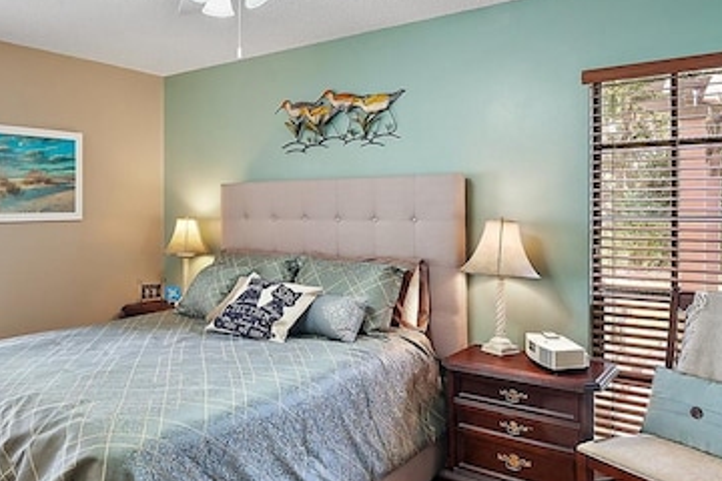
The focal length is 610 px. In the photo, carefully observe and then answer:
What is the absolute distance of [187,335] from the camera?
3.02 meters

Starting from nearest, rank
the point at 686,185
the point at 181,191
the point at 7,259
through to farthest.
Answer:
the point at 686,185
the point at 7,259
the point at 181,191

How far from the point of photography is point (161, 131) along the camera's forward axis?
478 centimetres

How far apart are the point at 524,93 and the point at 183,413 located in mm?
2425

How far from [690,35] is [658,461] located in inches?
73.0

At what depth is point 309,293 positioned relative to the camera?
10.6 feet

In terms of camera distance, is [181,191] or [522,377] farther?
[181,191]

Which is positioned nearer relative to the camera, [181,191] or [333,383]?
[333,383]

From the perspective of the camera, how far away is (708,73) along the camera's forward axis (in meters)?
3.02

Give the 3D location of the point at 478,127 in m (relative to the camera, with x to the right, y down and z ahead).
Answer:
(0.62, -0.63, 3.52)

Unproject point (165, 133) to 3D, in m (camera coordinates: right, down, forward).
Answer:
(-1.60, -0.88, 4.79)

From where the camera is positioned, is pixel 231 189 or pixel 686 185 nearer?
pixel 686 185

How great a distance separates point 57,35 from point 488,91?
259 centimetres

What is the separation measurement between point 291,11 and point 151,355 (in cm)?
200

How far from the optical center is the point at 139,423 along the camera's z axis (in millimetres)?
1806

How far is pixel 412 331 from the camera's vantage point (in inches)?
132

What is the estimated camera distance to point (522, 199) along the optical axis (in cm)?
341

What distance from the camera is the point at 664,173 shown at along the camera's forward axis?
3120 millimetres

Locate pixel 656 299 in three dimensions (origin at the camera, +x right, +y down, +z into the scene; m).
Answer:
(1.33, 0.27, 3.14)

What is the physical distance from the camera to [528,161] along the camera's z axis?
339cm

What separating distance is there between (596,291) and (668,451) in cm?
89

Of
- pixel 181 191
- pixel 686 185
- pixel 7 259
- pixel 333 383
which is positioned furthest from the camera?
pixel 181 191

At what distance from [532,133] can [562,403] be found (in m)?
1.36
